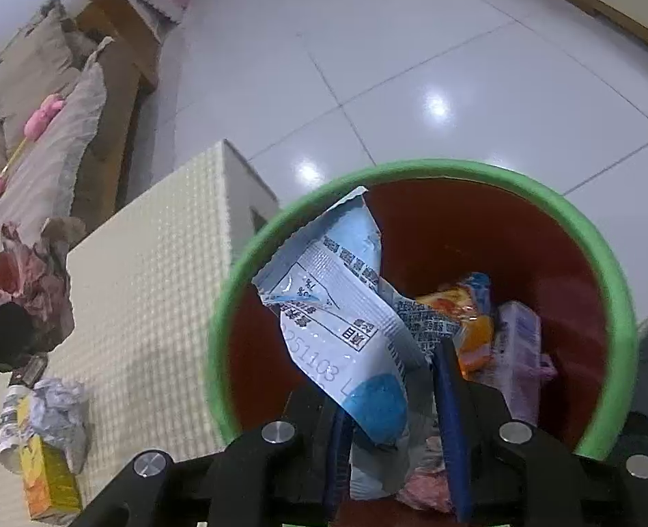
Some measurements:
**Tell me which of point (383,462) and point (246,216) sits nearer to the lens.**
point (383,462)

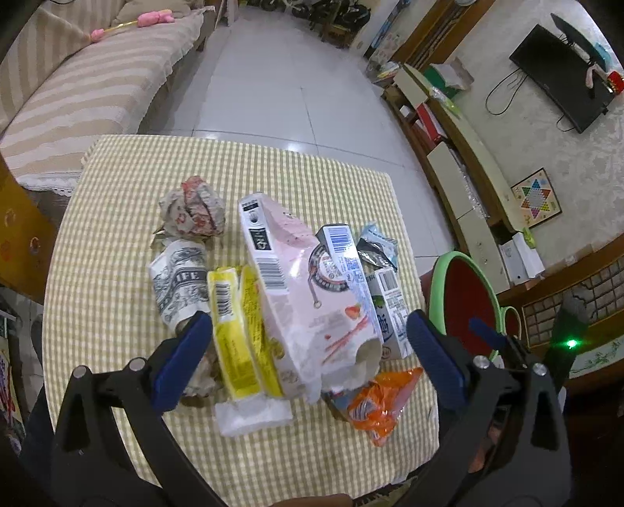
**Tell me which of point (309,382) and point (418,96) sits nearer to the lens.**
point (309,382)

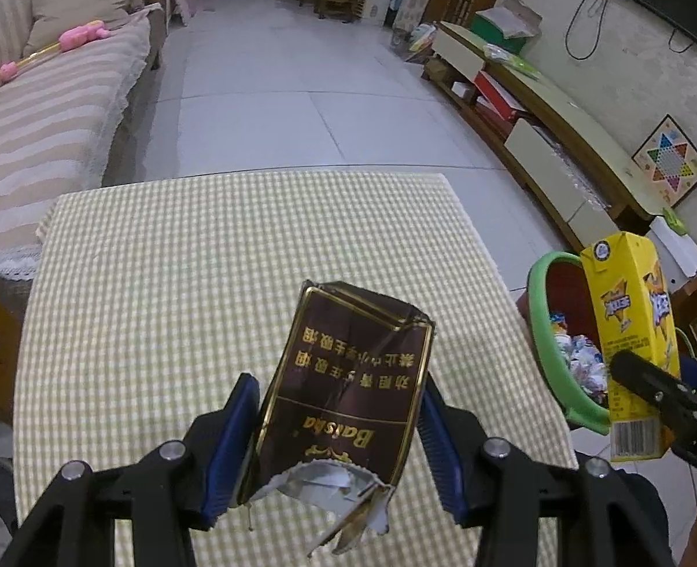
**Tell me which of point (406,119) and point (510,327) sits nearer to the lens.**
point (510,327)

